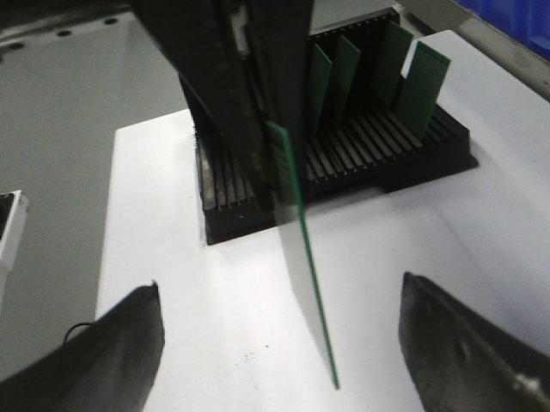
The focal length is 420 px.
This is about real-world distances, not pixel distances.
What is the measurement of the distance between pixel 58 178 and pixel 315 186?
1.64 m

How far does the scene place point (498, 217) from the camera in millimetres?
362

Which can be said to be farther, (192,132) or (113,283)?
(192,132)

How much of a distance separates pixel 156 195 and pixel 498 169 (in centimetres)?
34.9

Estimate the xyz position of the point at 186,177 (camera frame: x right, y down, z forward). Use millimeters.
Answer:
(-98, -22, 484)

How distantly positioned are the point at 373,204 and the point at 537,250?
13.4cm

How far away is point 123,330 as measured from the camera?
9.1 centimetres

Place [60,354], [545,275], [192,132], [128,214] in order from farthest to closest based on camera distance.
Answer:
[192,132], [128,214], [545,275], [60,354]

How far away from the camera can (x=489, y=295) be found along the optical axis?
12.43 inches

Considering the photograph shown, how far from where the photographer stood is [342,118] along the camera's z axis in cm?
45.6

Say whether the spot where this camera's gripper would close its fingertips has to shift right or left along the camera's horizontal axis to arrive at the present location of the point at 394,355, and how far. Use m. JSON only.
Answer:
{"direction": "right", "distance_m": 0.083}

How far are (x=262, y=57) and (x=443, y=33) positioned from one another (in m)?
0.56

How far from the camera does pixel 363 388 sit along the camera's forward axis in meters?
0.29

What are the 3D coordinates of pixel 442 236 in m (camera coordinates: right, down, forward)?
(0.144, 0.034, 0.360)

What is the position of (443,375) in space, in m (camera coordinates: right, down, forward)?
(0.036, 0.038, 0.091)

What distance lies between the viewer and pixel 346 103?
477 mm

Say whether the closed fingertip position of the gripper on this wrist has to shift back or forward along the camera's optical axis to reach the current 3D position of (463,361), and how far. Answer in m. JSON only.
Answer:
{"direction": "back", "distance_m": 0.034}

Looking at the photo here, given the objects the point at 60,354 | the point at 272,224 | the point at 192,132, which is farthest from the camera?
the point at 192,132

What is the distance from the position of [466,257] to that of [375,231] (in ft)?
0.25

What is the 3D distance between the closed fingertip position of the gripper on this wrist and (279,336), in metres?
0.22

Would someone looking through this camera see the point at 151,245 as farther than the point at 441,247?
Yes

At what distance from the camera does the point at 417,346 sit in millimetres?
104

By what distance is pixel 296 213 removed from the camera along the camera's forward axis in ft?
0.39

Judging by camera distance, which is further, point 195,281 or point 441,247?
point 195,281

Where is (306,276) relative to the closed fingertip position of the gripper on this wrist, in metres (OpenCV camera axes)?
(0.008, -0.005, 0.023)

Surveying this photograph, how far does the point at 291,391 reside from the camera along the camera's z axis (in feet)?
0.97

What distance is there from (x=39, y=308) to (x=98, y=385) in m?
1.42
